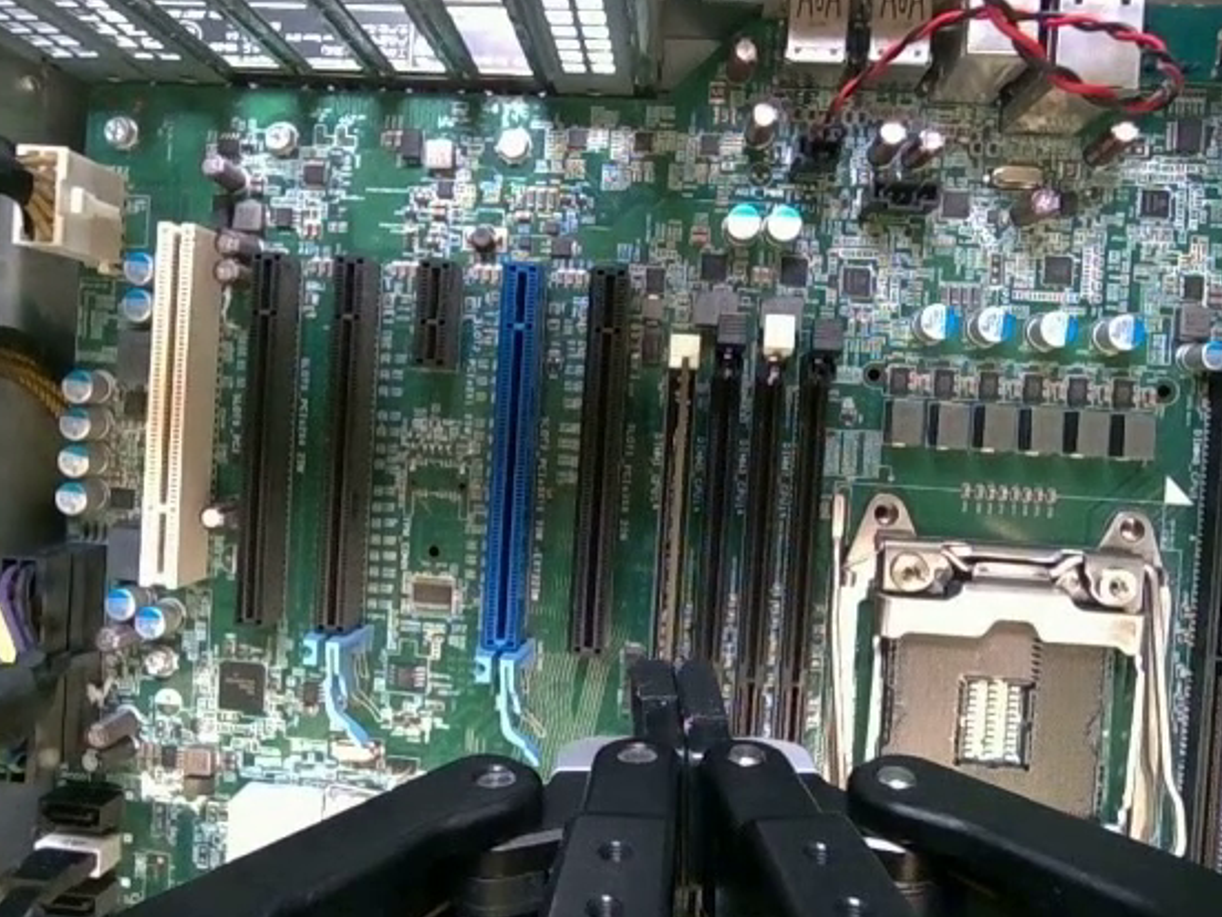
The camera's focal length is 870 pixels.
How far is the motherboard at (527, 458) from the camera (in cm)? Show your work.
Real size ≈ 27.1 cm
Edges: (68, 481), (1209, 425)
Size in pixels = √((1209 − 68)² + (481 − 425)²) = 1142 px
Distance from the camera = focal length × real size / size in pixels = 870 × 27.1 / 1142 = 20.6 cm
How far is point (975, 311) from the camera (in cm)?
20.2
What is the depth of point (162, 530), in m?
0.202
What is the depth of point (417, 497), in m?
0.213
